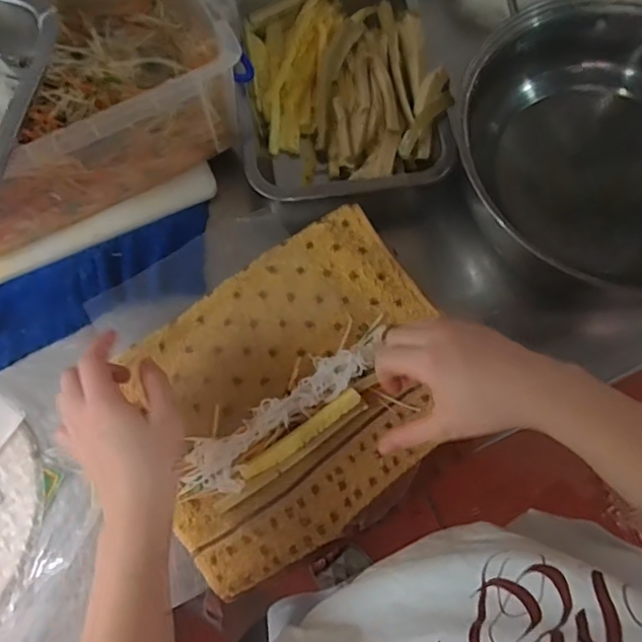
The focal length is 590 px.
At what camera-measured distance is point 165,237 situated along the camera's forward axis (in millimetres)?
535

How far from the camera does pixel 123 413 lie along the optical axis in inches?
14.92

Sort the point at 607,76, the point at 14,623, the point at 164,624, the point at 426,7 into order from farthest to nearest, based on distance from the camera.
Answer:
the point at 426,7
the point at 607,76
the point at 14,623
the point at 164,624

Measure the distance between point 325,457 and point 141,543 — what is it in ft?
0.549

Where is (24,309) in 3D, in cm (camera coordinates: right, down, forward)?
(-26.2, -1.0, 51.1)

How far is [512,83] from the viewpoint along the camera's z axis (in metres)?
0.538

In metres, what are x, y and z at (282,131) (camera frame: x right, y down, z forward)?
(-0.038, -0.187, 0.569)

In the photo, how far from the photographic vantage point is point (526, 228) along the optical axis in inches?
20.36

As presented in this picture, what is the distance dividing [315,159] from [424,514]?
91.9 centimetres

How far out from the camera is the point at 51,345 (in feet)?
1.641

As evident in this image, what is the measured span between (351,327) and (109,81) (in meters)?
0.288

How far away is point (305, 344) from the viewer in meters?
0.508

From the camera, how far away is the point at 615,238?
52.1 centimetres

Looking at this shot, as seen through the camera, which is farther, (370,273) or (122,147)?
(370,273)

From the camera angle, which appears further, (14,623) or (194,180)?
(194,180)

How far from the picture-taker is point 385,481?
47.3cm

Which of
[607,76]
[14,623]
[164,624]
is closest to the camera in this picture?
[164,624]

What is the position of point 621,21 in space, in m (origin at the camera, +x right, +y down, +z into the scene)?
(0.257, -0.256, 0.500)

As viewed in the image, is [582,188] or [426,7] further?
[426,7]

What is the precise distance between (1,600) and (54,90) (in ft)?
1.294

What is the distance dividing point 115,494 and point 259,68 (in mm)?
424

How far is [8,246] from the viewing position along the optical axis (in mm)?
506

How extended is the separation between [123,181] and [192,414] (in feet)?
0.684
